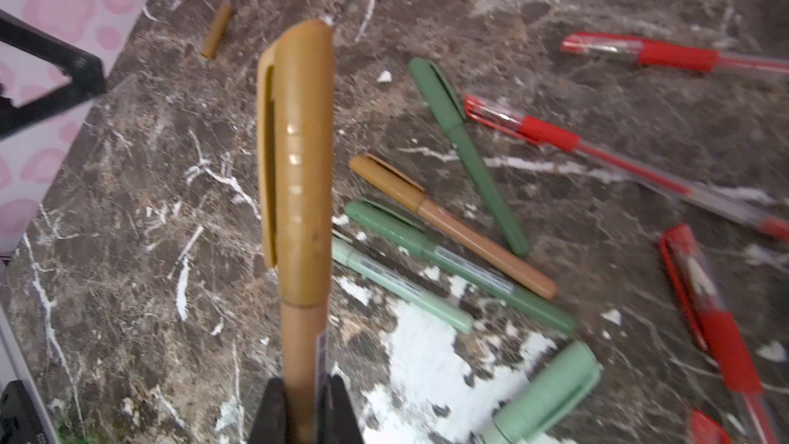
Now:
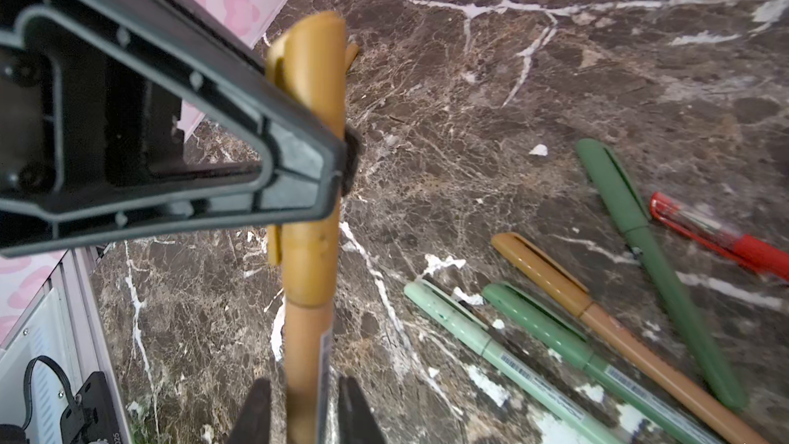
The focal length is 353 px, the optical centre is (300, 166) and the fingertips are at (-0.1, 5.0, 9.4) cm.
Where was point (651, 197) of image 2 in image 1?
[465, 100]
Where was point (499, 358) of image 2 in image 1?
[360, 264]
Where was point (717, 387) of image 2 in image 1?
[511, 242]
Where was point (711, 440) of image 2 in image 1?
[507, 284]
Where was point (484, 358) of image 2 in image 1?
[351, 268]
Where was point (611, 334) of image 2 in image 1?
[440, 221]
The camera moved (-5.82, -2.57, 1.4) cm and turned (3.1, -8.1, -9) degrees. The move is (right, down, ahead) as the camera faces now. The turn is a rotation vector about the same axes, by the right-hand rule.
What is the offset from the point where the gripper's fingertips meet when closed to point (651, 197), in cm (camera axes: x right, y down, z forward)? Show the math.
In image 1: (465, 100)
Lens distortion: small
Without the rotation = (465, 100) rotated by (-3.1, 8.1, 9) degrees = (537, 148)
Disparity in x = 537 − 651 = -114 px
Pixels from centre = 537 − 300 = 237 px
Depth = (focal length × move right − pixels from centre × move ahead) / disparity = (353 × (-5.82) − 237 × 1.4) / (-114) = (-2054.46 − 331.8) / (-114) = -2386.26 / (-114) = 20.9 cm
Right of the camera = (x − centre x) × depth / focal length = (651 − 300) × 20.9 / 353 = 20.8 cm
Down from the camera = (y − centre y) × depth / focal length = (197 − 166) × 20.9 / 353 = 1.8 cm
From the fingertips = (right, down, depth) − fingertips = (20.8, 1.8, 20.9) − (-0.1, 5.0, 9.4) = (20.9, -3.2, 11.5) cm
If I closed now, would that point be between the fingertips? no
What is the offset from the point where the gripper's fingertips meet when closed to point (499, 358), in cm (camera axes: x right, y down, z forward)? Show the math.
In image 1: (360, 264)
Lens distortion: small
Without the rotation = (360, 264) rotated by (-3.1, 8.1, 9) degrees = (396, 301)
Disparity in x = 396 − 499 = -103 px
Pixels from centre = 396 − 300 = 96 px
Depth = (focal length × move right − pixels from centre × move ahead) / disparity = (353 × (-5.82) − 96 × 1.4) / (-103) = (-2054.46 − 134.4) / (-103) = -2188.86 / (-103) = 21.3 cm
Right of the camera ≈ 12.1 cm
Down from the camera ≈ 11.0 cm
From the fingertips = (right, down, depth) − fingertips = (12.1, 11.0, 21.3) − (-0.1, 5.0, 9.4) = (12.2, 6.0, 11.9) cm
If I closed now, would that point be between the fingertips? no
